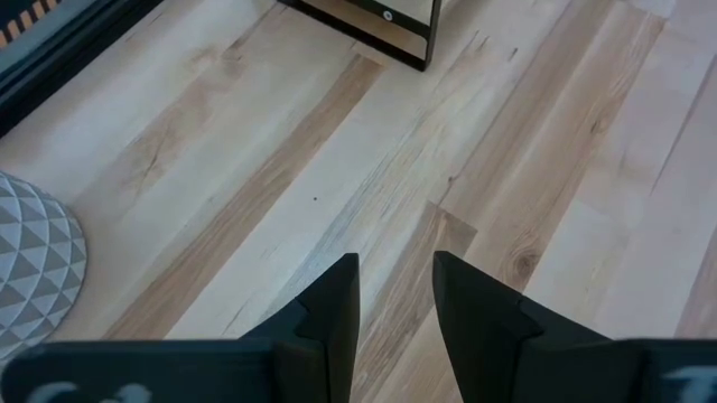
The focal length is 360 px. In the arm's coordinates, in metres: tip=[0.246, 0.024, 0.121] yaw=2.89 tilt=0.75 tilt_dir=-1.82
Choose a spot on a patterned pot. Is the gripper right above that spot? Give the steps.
Patterned pot: at (43, 252)
Spot straight below the gripper: (380, 317)
Error right in the image ≈ -0.205 m
Error up in the image ≈ 0.033 m
Image right, in the arm's axes = (cos(yaw), sin(yaw)) = (cos(2.89), sin(2.89)) = (-0.969, 0.249)
Image up, in the arm's axes = (-sin(yaw), cos(yaw)) = (-0.249, -0.969)
Move = error right * image right + error up * image up = -0.205 * (-0.969, 0.249) + 0.033 * (-0.249, -0.969) = (0.190, -0.083) m
New position = tip + move = (0.246, 0.024) + (0.190, -0.083) = (0.436, -0.059) m
Length of the move = sqrt(0.190^2 + (-0.083)^2) = 0.207 m
Lined up (within 0.02 m)? 0.207 >= 0.02, so no
